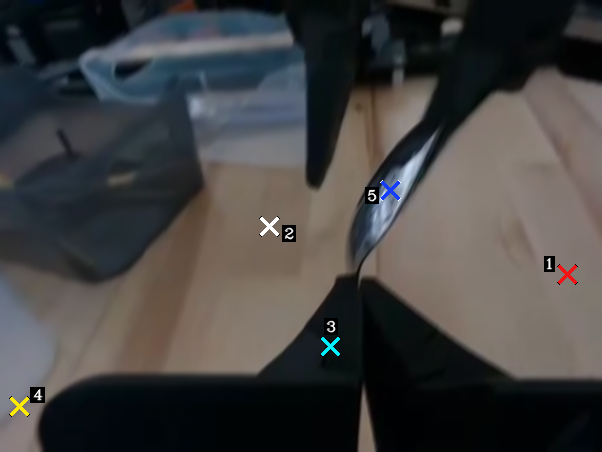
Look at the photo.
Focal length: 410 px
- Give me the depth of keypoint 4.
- 21.0 cm
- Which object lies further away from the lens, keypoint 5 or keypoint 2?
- keypoint 2
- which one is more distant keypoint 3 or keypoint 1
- keypoint 1
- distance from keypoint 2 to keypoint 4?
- 16.6 cm
